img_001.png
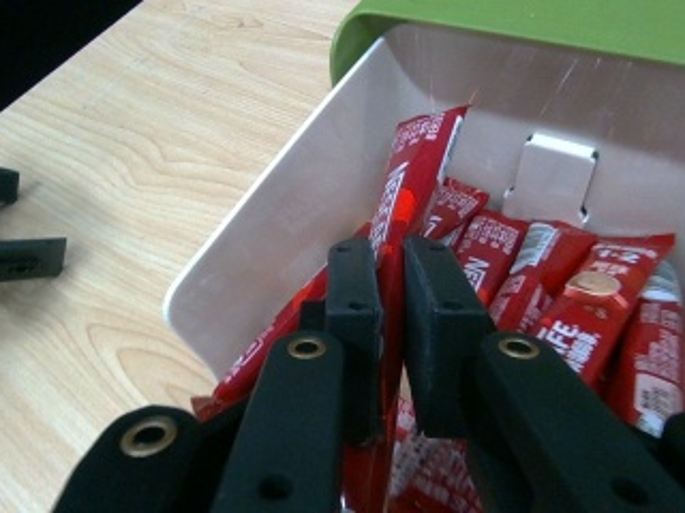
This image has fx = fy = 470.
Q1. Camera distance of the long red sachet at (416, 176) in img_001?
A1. 12.2 centimeters.

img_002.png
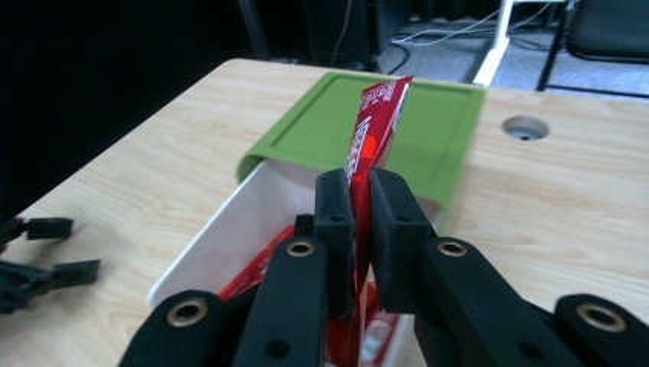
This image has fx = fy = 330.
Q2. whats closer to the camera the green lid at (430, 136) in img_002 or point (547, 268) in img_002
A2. The green lid at (430, 136) in img_002.

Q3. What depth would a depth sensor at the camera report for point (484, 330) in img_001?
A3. 7.6 centimeters.

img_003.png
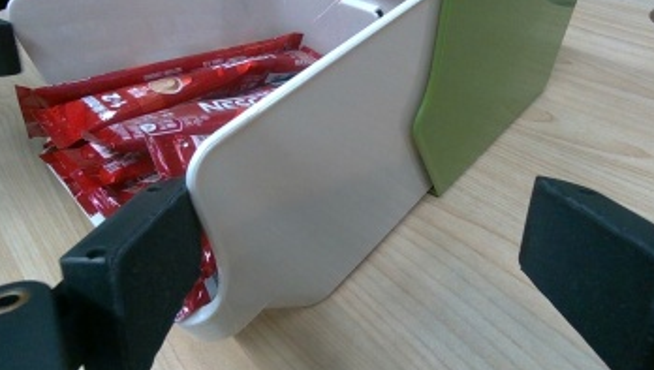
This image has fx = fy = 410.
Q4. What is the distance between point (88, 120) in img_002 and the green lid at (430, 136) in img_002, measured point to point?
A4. 111.4 centimeters.

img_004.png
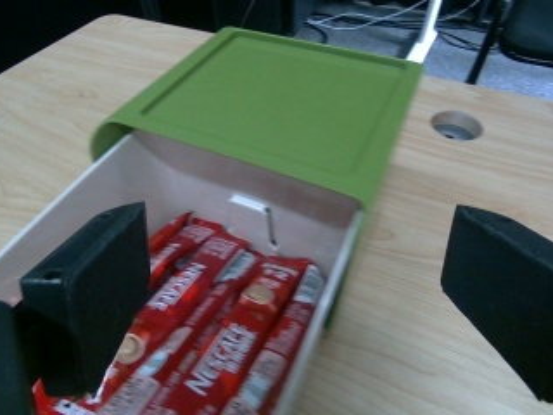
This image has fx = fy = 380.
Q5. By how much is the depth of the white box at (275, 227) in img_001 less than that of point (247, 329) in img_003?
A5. 2.6 centimeters.

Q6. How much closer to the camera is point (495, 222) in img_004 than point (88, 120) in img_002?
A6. 91.7 centimeters.

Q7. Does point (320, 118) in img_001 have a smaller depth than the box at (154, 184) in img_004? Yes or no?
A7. Yes.

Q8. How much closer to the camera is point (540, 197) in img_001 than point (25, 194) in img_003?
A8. 5.4 centimeters.

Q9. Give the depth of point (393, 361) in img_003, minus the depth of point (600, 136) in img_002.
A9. -20.9 centimeters.

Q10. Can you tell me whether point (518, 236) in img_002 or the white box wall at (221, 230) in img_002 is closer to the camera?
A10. The white box wall at (221, 230) in img_002.

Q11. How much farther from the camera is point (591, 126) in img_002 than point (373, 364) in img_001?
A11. 30.5 centimeters.

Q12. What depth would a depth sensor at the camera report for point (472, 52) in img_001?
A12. 15.6 centimeters.

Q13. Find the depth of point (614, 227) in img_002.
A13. 29.1 centimeters.

